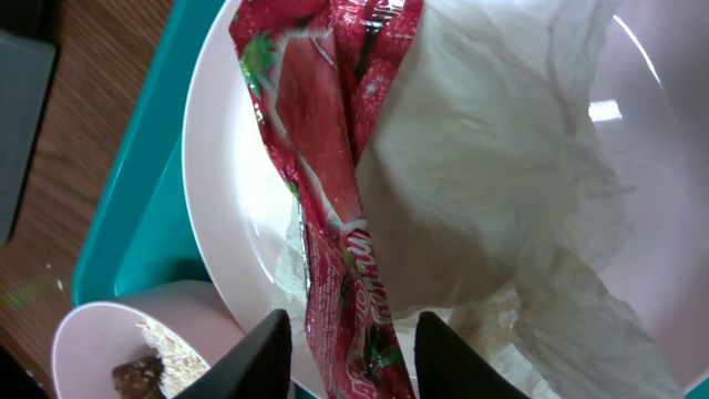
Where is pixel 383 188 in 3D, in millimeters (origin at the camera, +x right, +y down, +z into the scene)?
(12, -3, 130)

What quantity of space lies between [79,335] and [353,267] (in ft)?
0.52

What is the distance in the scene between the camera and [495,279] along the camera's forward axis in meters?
0.13

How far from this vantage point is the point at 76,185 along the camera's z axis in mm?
213

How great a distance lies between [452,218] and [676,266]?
0.07 m

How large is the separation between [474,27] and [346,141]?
59 millimetres

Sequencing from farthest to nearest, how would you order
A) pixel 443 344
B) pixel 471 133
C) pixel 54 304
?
pixel 54 304 → pixel 471 133 → pixel 443 344

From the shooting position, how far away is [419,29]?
11.3 cm

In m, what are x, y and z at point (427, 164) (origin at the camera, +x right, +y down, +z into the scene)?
(0.026, -0.012, 0.125)

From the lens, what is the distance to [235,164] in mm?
151

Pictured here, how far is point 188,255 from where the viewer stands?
18.9 centimetres

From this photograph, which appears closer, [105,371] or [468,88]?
[468,88]

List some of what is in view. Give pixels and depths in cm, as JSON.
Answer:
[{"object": "white napkin", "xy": [499, 200], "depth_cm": 12.1}, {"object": "red wrapper", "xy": [332, 188], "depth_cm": 9.1}, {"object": "white plate", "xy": [227, 233], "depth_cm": 15.7}]

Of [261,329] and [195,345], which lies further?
[195,345]

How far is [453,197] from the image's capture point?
12.5 centimetres

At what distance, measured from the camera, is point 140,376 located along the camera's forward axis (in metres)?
0.18

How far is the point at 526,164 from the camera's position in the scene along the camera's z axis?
11.7 centimetres

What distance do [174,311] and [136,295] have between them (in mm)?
25
